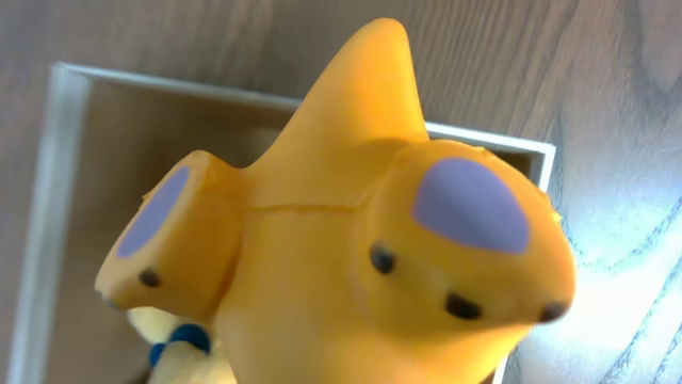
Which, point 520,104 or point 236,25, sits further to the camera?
point 236,25

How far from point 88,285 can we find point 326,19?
0.853ft

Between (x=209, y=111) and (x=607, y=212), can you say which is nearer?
(x=607, y=212)

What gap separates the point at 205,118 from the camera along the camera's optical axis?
238 millimetres

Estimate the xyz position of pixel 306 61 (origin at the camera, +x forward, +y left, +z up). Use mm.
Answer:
(222, 24, 84)

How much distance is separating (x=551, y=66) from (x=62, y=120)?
1.122ft

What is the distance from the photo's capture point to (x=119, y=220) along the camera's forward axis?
253mm

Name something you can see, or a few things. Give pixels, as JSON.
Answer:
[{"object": "orange-yellow soft toy", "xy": [352, 245]}]

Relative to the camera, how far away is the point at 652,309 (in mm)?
180

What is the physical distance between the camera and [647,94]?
0.180 metres

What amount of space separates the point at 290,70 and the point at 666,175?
0.720 feet

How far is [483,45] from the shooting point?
0.650ft

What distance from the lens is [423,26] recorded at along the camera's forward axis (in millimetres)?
205

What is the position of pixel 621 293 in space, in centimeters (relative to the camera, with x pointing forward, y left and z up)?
(18.3, -14.9, -5.4)

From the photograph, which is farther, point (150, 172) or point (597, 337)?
point (150, 172)

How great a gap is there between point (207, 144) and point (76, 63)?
13.2 centimetres

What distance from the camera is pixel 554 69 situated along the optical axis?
190 mm

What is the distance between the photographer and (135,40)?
0.250 meters
